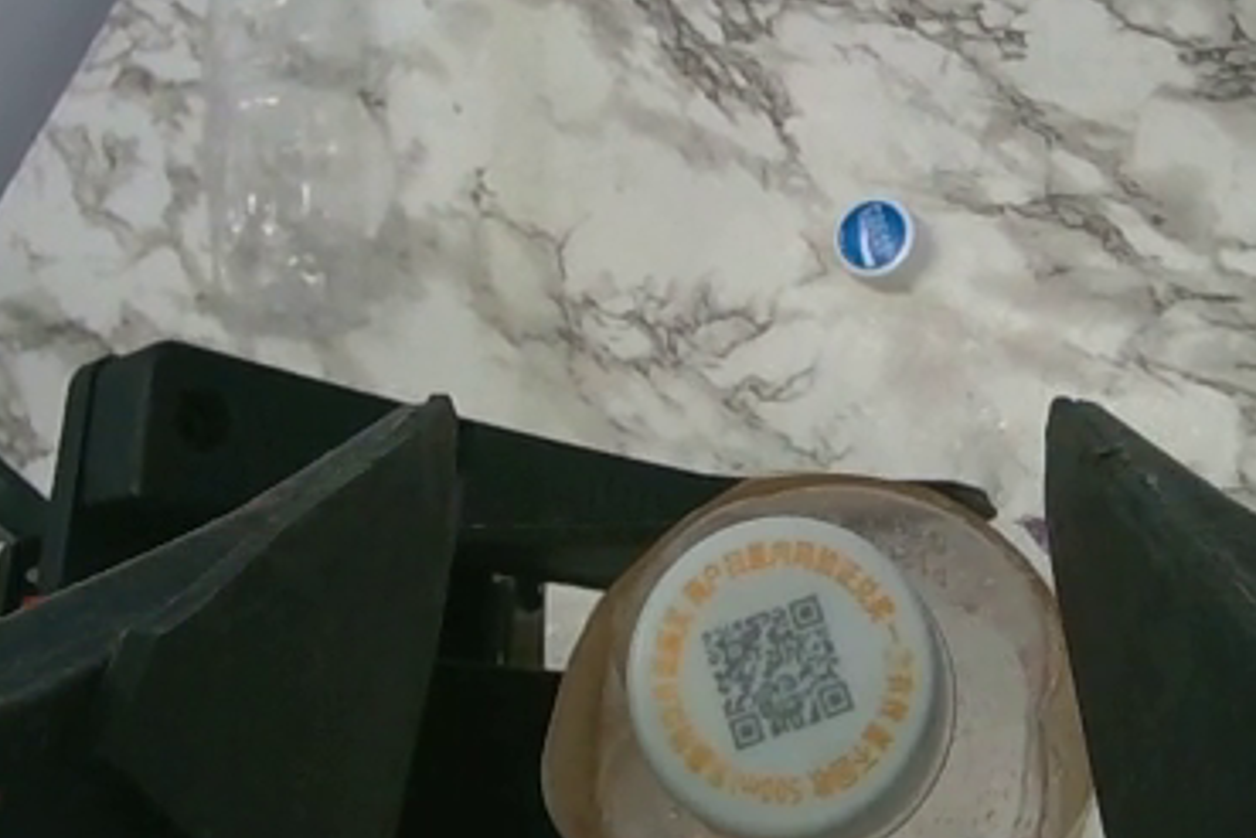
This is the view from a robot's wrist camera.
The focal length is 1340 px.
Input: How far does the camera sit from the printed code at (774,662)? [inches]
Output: Around 4.8 inches.
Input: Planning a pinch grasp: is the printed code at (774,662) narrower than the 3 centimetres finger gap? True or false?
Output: True.
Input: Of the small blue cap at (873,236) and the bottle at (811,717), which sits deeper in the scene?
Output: The small blue cap.
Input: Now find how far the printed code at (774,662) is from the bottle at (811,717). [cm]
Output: Around 0.6 centimetres.
